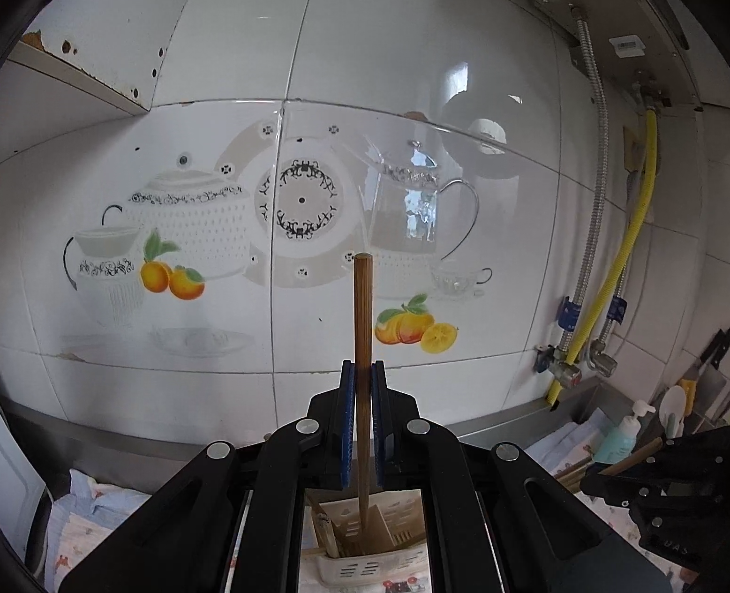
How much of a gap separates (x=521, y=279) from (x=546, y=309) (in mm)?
84

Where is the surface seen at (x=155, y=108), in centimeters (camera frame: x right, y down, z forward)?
(-17.8, -16.0, 15.7)

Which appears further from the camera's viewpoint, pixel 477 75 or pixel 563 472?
pixel 563 472

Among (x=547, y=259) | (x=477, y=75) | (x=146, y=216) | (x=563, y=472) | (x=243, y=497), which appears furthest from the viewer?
(x=563, y=472)

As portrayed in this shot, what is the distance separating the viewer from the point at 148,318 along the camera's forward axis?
0.214 metres

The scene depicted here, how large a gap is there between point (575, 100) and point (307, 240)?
0.424m

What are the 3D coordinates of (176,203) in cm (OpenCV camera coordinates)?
(-15.5, -7.7, 19.3)

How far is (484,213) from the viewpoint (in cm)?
27.4

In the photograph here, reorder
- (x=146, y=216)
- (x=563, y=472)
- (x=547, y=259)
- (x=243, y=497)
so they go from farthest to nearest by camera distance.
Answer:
(x=563, y=472) > (x=547, y=259) > (x=146, y=216) > (x=243, y=497)

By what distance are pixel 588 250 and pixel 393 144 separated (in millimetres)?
282

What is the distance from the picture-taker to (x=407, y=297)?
0.922 feet

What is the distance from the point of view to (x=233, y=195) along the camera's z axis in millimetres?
206

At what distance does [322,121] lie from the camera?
206 mm

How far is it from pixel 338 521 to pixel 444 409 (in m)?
0.201

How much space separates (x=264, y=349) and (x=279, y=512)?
22.3 cm

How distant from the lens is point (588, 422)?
0.443 m

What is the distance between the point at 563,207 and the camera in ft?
0.999

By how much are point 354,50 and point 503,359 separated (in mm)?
399

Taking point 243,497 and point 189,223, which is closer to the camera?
point 243,497

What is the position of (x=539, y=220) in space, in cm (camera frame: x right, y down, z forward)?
(21.3, -9.3, 29.9)

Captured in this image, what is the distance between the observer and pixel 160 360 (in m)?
0.230

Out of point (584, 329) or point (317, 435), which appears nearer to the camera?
point (317, 435)

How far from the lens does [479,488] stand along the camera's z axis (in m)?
0.062
